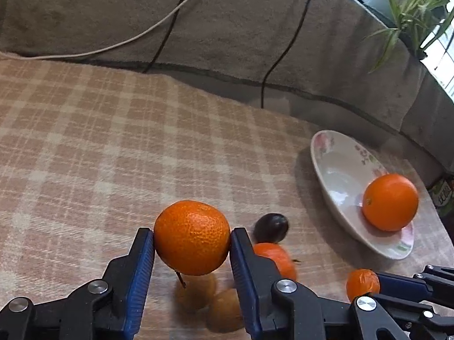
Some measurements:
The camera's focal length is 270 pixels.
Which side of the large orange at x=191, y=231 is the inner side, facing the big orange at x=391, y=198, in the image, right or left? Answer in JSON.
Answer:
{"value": "right"}
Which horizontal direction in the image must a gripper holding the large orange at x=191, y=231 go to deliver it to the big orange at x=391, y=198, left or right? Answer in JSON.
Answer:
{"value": "right"}
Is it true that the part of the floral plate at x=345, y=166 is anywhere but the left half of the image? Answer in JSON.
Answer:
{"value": "yes"}
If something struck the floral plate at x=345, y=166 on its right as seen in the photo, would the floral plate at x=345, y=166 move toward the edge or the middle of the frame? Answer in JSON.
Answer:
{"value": "the middle"}
